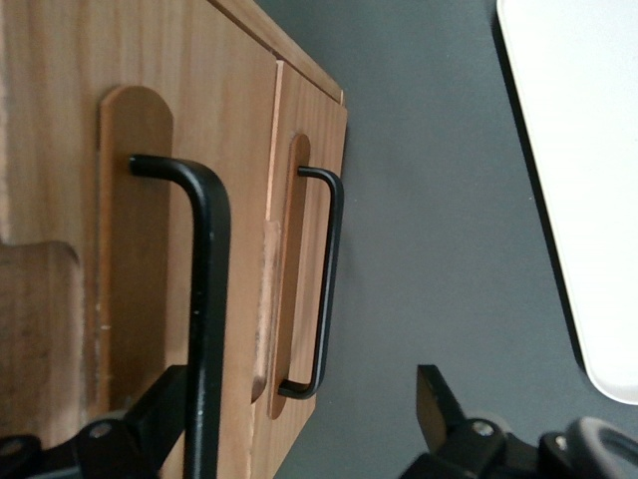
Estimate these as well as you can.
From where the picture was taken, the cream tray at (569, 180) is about 0.326 m away.
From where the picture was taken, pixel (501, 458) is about 0.087 m away.
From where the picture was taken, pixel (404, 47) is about 0.351 m away.
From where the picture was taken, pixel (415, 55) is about 0.349 m away.
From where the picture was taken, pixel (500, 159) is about 0.341 m away.
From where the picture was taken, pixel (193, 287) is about 0.122 m away.
